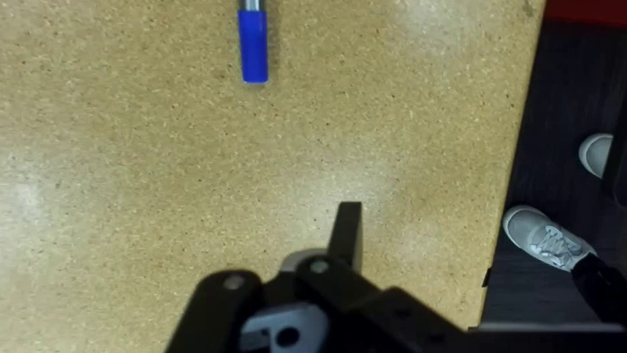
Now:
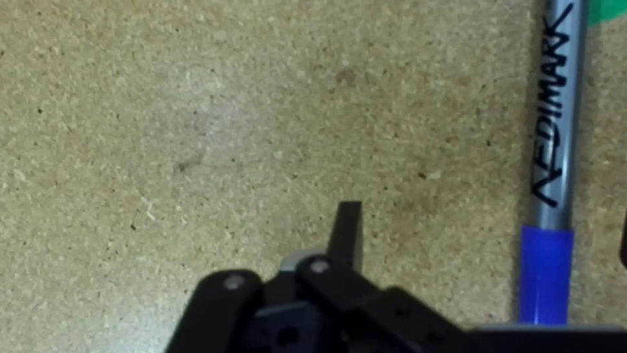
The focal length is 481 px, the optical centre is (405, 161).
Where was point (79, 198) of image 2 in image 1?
out of view
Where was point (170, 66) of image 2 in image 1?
out of view
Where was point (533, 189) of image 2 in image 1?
out of view
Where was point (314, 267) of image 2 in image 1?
on the gripper
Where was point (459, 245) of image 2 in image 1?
[206, 25]
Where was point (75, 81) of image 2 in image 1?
out of view
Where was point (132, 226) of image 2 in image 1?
out of view
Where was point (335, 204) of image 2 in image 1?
[122, 1]
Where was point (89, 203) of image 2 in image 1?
out of view
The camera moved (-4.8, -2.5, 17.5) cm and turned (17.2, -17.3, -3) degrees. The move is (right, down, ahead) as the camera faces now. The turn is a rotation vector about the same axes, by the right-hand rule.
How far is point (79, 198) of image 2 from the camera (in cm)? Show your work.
Match in image 1: out of view, so can't triangulate
Estimated depth ≈ 21.0 cm
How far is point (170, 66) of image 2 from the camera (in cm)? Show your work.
Match in image 1: out of view, so can't triangulate
Estimated depth ≈ 20.0 cm
